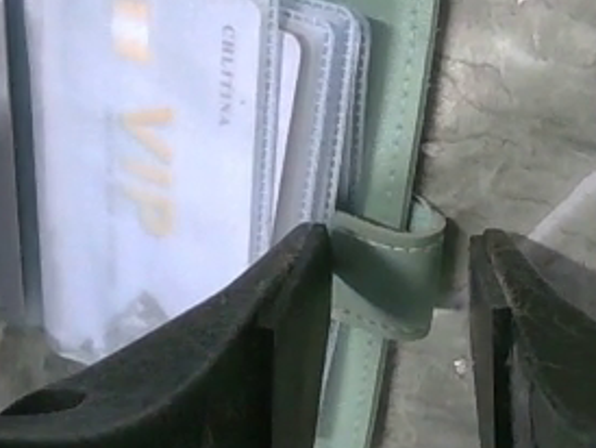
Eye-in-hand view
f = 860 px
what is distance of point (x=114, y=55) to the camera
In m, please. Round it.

Approximately 0.16 metres.

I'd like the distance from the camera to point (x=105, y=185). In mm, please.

Approximately 175 millimetres.

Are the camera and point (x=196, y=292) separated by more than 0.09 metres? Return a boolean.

True

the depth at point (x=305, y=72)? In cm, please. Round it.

Approximately 14 centimetres.

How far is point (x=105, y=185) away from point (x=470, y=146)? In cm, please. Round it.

Approximately 7 centimetres.

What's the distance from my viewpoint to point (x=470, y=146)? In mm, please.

Approximately 144 millimetres.

